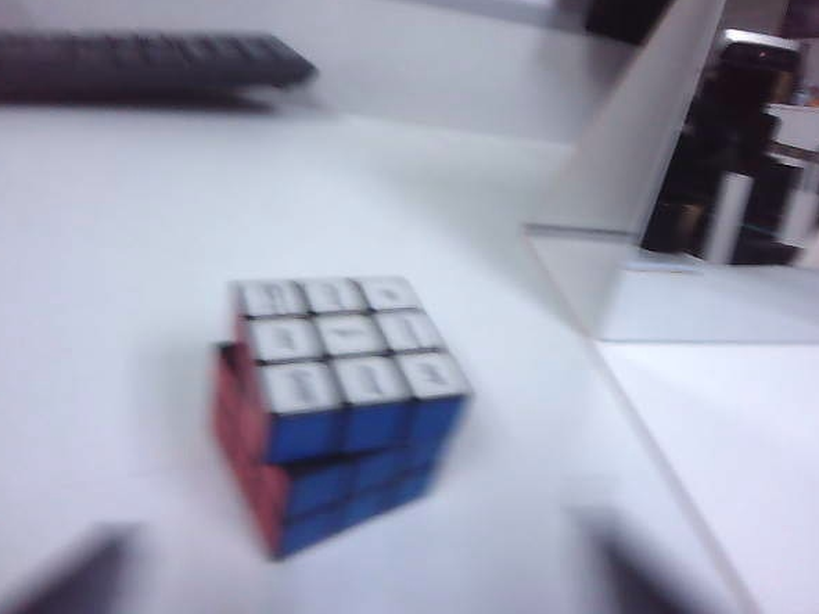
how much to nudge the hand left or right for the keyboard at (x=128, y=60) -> Left by 7.0in.
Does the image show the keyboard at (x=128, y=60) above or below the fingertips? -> Above.
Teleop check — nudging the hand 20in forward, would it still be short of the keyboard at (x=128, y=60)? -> No.
